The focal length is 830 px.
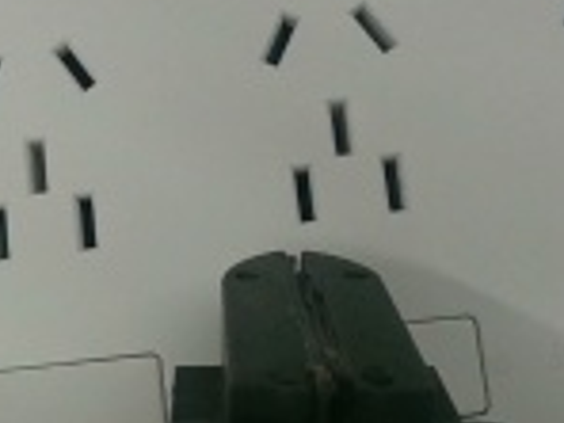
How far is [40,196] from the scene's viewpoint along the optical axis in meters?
0.118

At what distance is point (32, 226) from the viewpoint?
0.117 metres

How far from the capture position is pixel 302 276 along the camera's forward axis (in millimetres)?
96

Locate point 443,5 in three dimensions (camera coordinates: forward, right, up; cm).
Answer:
(12.5, 2.3, 3.0)

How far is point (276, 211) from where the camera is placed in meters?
0.118

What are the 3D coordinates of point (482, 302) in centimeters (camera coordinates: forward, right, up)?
(11.6, 2.7, -1.3)

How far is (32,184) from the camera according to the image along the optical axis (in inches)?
4.67

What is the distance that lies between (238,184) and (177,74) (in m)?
0.019

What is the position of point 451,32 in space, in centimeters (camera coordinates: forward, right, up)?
(12.4, 2.4, 2.6)

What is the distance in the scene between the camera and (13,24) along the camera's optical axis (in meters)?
0.123

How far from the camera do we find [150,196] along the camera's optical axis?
11.8 cm

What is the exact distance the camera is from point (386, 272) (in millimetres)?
117

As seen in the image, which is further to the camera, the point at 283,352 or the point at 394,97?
the point at 394,97

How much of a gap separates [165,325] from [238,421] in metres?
0.042

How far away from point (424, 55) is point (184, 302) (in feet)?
0.163

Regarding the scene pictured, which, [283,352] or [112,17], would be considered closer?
[283,352]

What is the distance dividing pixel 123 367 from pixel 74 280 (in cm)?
1.4

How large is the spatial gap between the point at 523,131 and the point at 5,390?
3.21 inches

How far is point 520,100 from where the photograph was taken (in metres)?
0.122

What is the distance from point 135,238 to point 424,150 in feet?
0.141
